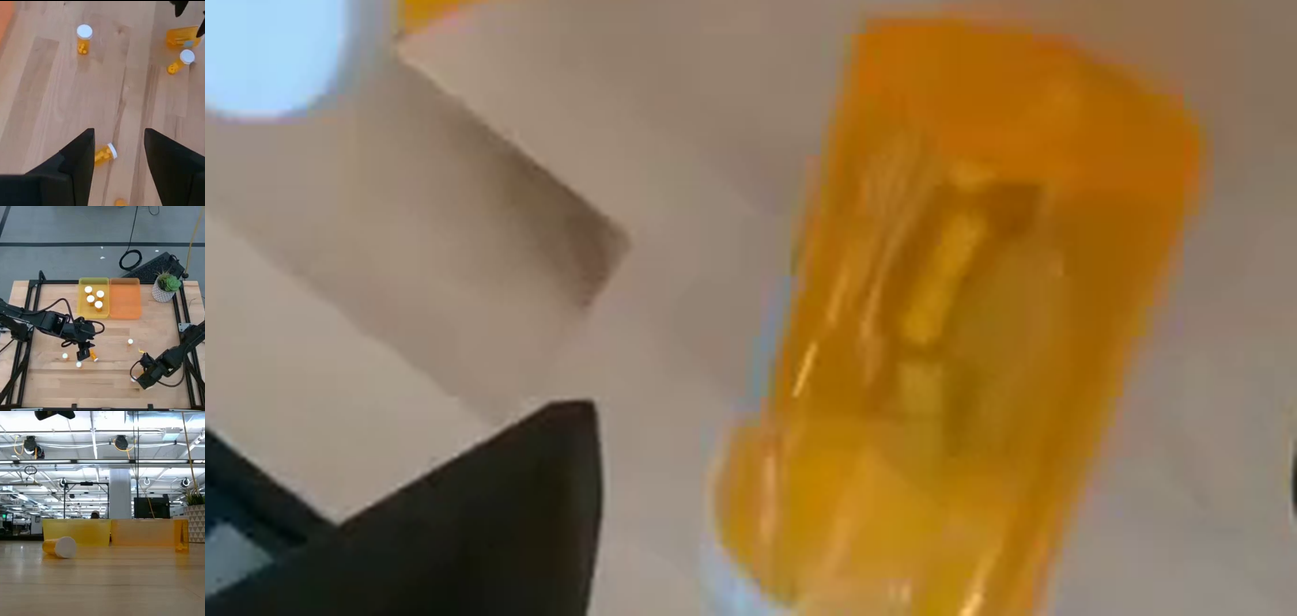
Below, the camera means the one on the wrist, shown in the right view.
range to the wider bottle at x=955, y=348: 12.4 cm.
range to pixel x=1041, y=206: 12.0 cm.
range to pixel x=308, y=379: 21.2 cm.
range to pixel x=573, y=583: 9.9 cm.
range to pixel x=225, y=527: 23.8 cm.
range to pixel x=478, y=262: 18.6 cm.
